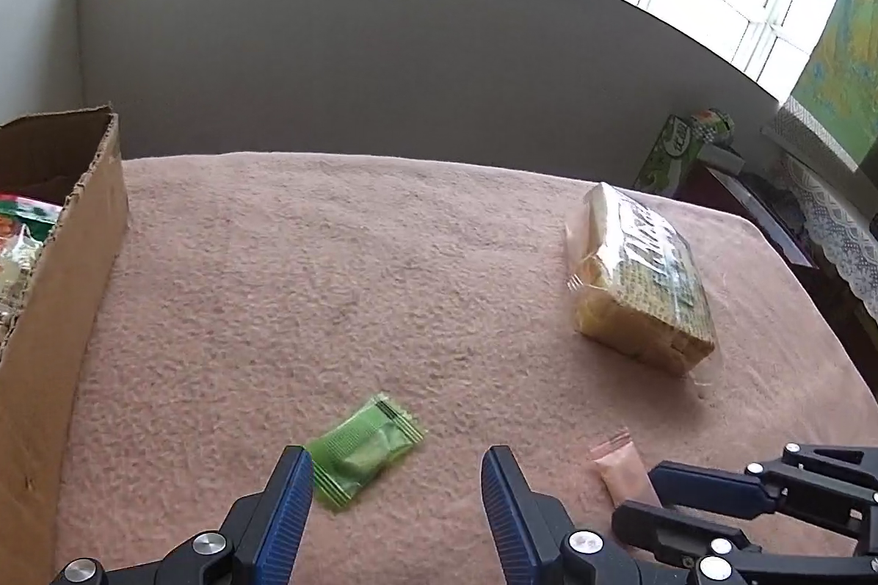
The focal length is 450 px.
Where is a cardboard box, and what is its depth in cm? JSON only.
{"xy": [39, 323], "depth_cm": 10.1}
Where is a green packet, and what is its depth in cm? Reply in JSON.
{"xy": [365, 459], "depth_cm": 14.8}
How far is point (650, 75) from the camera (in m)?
0.674
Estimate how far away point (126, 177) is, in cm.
22.4
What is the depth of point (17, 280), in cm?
12.6
